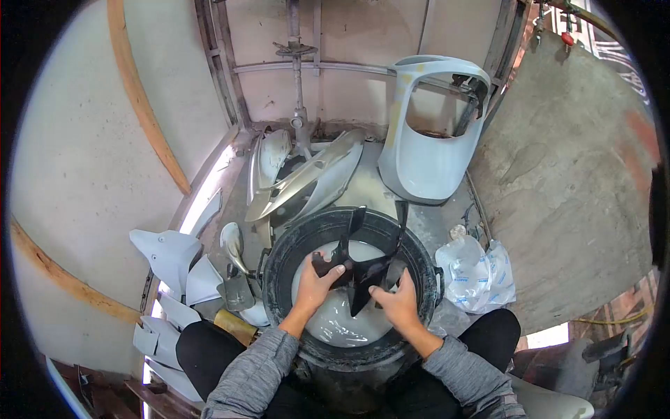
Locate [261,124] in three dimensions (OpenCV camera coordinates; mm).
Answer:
(-465, -548, 1143)

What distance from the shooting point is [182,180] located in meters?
0.756

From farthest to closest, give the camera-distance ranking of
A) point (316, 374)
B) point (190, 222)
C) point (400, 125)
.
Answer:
point (190, 222) > point (400, 125) > point (316, 374)

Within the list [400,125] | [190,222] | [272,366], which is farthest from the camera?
[190,222]

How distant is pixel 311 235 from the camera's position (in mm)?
664

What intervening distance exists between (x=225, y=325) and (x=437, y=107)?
4.379 ft

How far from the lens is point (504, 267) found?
0.561 m

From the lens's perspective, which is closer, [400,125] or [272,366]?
[272,366]

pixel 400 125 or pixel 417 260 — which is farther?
pixel 400 125

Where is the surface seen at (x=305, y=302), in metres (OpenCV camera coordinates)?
(-0.063, 0.160, 0.375)

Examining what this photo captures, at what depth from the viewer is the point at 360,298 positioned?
42.2 cm

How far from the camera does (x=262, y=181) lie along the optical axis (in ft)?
2.525

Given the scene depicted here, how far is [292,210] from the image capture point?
86.7 centimetres

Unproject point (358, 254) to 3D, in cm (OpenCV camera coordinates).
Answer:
(6.5, 12.5, 69.8)

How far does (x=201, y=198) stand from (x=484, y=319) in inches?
47.32

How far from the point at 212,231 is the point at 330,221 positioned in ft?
1.785

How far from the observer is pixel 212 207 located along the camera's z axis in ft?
2.902

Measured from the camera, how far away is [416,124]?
1.066 m

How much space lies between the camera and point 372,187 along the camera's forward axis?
0.955m

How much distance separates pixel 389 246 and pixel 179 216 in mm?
878

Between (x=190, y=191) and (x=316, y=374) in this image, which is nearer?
(x=316, y=374)

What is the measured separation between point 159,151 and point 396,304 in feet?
3.172

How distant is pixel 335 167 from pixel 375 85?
0.549 meters
